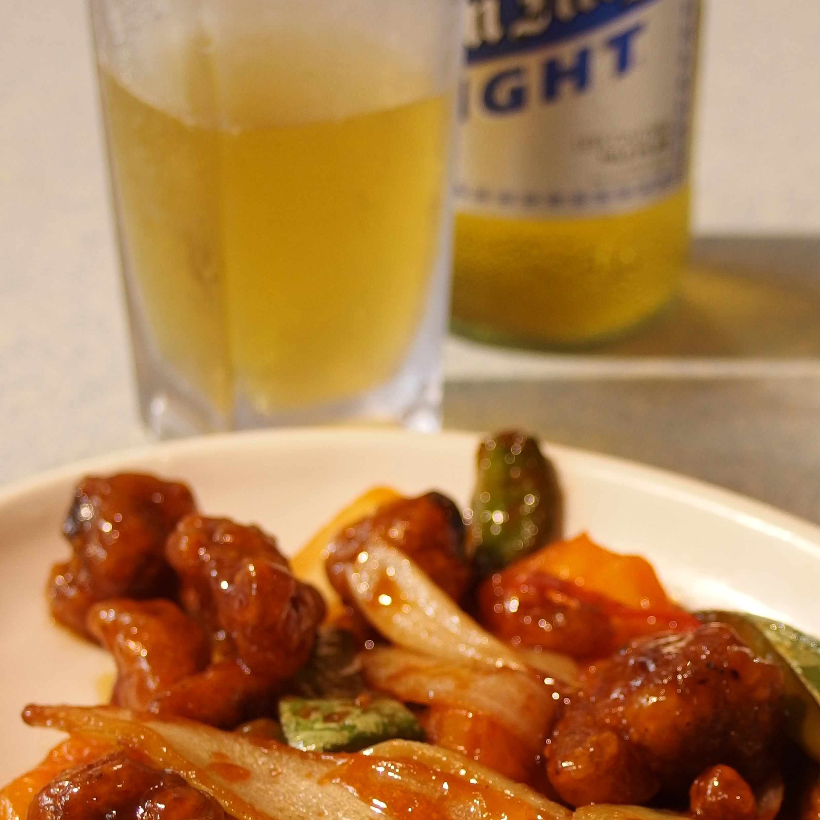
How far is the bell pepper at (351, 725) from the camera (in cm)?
35.0
